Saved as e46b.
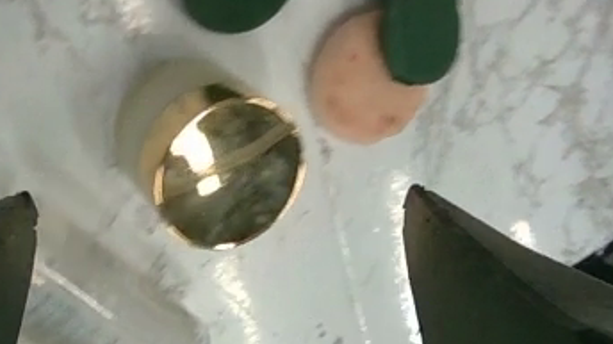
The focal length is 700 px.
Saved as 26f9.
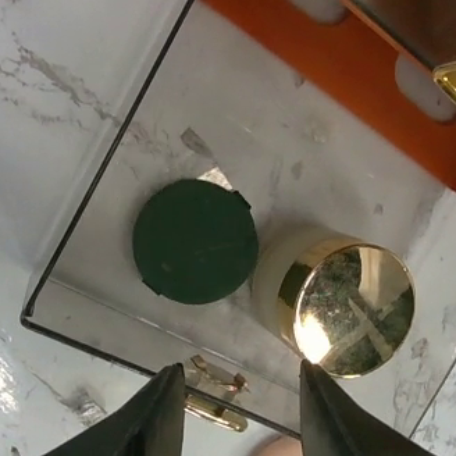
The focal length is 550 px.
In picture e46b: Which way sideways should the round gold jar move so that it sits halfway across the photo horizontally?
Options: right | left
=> right
